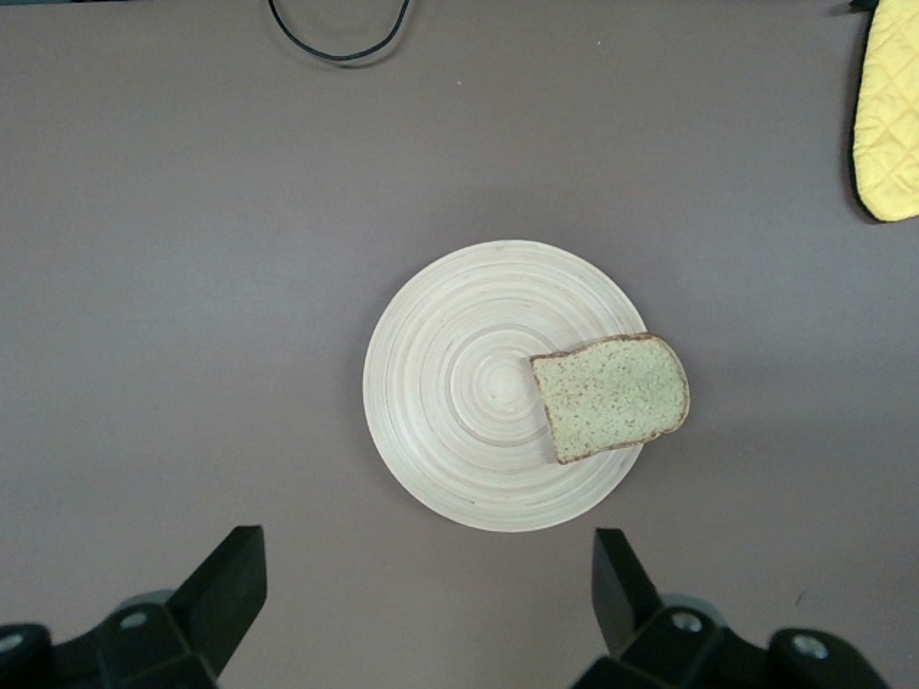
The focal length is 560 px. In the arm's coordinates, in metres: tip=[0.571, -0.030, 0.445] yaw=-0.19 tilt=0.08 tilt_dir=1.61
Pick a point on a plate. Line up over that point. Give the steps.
Plate: at (454, 412)
Spot straight below the gripper: (463, 404)
Offset right in the image ~ -0.009 m
Offset up in the image ~ -0.009 m
Image right, in the arm's axes = (cos(yaw), sin(yaw)) = (cos(-0.19), sin(-0.19)) = (0.982, -0.189)
Image up, in the arm's axes = (-sin(yaw), cos(yaw)) = (0.189, 0.982)
Move = offset right * image right + offset up * image up = -0.009 * (0.982, -0.189) + (-0.009) * (0.189, 0.982) = (-0.011, -0.007) m
New position = tip + move = (0.571, -0.030) + (-0.011, -0.007) = (0.560, -0.037) m
Distance to move = sqrt((-0.011)**2 + (-0.007)**2) = 0.013 m
Lined up already (within 0.02 m)? 0.013 < 0.02, so yes
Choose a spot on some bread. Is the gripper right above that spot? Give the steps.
Bread: at (613, 394)
Spot straight below the gripper: (463, 404)
Offset right in the image ~ 0.152 m
Offset up in the image ~ 0.013 m
Image right, in the arm's axes = (cos(yaw), sin(yaw)) = (cos(-0.19), sin(-0.19)) = (0.982, -0.189)
Image up, in the arm's axes = (-sin(yaw), cos(yaw)) = (0.189, 0.982)
Move = offset right * image right + offset up * image up = 0.152 * (0.982, -0.189) + 0.013 * (0.189, 0.982) = (0.152, -0.016) m
New position = tip + move = (0.571, -0.030) + (0.152, -0.016) = (0.723, -0.046) m
Distance to move = sqrt(0.152**2 + (-0.016)**2) = 0.153 m
Lined up (within 0.02 m)? 0.153 >= 0.02, so no
